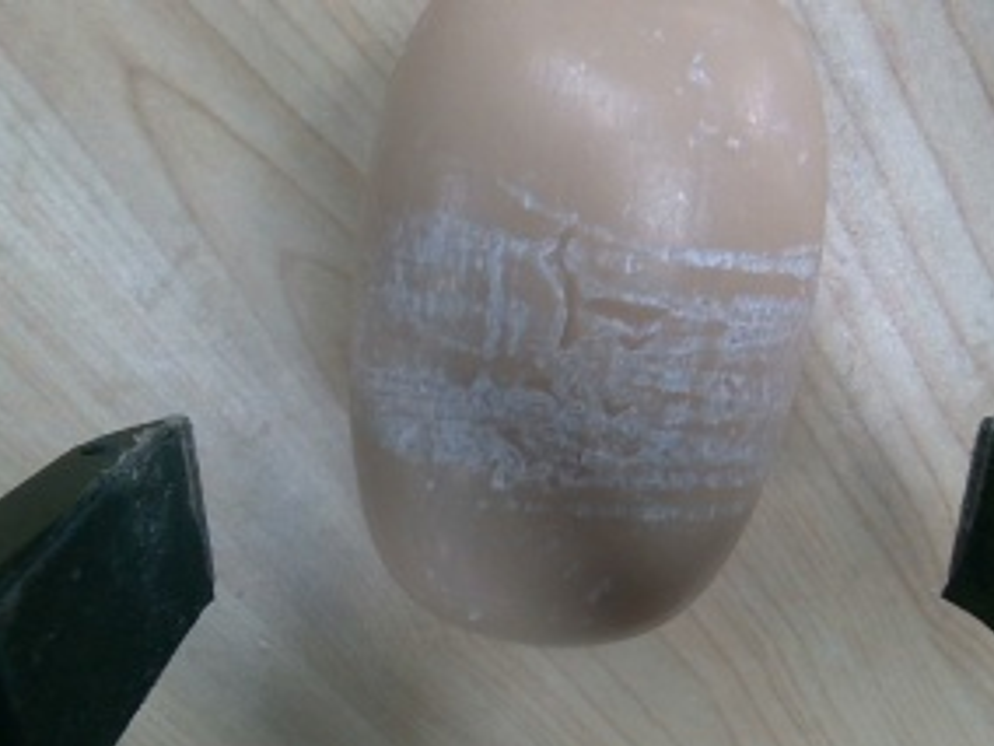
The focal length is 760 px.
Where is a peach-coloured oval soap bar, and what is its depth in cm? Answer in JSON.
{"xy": [596, 187], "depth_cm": 8.3}
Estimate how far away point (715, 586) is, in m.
0.129
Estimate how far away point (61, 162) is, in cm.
10.6
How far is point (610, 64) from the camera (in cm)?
8.0
